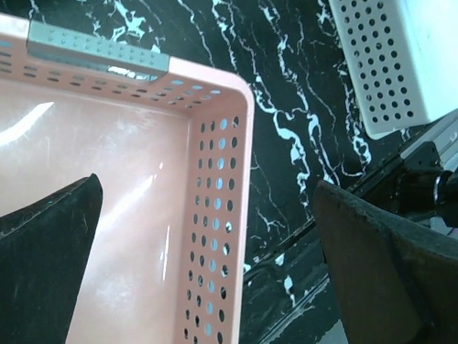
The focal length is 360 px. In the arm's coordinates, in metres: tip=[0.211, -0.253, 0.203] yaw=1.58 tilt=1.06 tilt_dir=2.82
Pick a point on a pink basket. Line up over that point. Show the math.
Pink basket: at (19, 124)
Where the gripper would land: (110, 184)
Gap right in the image: about -0.067 m
Gap up in the image: about 0.043 m
Image right, in the arm's axes = (cos(yaw), sin(yaw)) = (cos(1.58), sin(1.58)) = (-0.009, 1.000)
Image up, in the arm's axes = (-sin(yaw), cos(yaw)) = (-1.000, -0.009)
Move = gap right * image right + gap up * image up = -0.067 * (-0.009, 1.000) + 0.043 * (-1.000, -0.009) = (-0.042, -0.067) m
New position = tip + move = (0.211, -0.253) + (-0.042, -0.067) = (0.169, -0.320) m
Length of the move = sqrt((-0.042)^2 + (-0.067)^2) = 0.079 m
Already lined up (within 0.02 m)? 0.079 >= 0.02, so no
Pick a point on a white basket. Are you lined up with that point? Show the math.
White basket: at (414, 34)
Where the gripper would land: (110, 184)
Gap right in the image: about 0.323 m
Gap up in the image: about 0.167 m
Image right, in the arm's axes = (cos(yaw), sin(yaw)) = (cos(1.58), sin(1.58)) = (-0.009, 1.000)
Image up, in the arm's axes = (-sin(yaw), cos(yaw)) = (-1.000, -0.009)
Move = gap right * image right + gap up * image up = 0.323 * (-0.009, 1.000) + 0.167 * (-1.000, -0.009) = (-0.170, 0.321) m
New position = tip + move = (0.211, -0.253) + (-0.170, 0.321) = (0.041, 0.068) m
Length of the move = sqrt((-0.170)^2 + 0.321^2) = 0.363 m
Lined up (within 0.02 m)? 0.363 >= 0.02, so no
